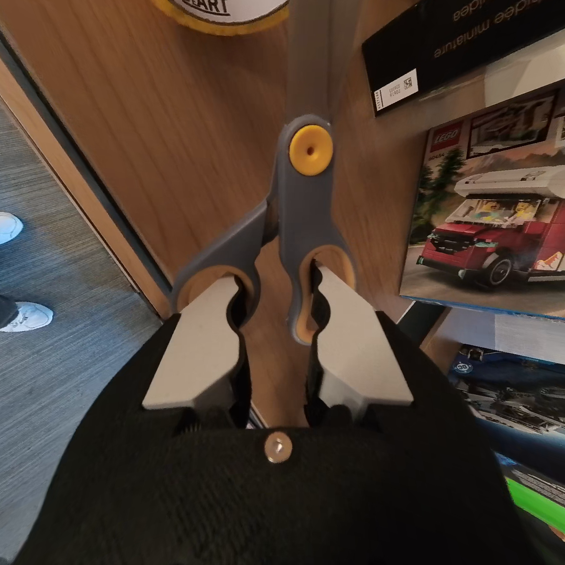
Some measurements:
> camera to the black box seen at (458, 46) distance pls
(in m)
0.174 m.
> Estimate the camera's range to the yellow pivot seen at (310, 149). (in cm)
9.0 cm.
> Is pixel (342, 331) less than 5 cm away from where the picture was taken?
No.
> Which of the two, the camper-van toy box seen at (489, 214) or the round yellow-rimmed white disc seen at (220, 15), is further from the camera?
The camper-van toy box.
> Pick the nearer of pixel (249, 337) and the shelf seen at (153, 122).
The shelf seen at (153, 122).
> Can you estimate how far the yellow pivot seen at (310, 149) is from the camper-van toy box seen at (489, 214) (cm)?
24.9 cm.
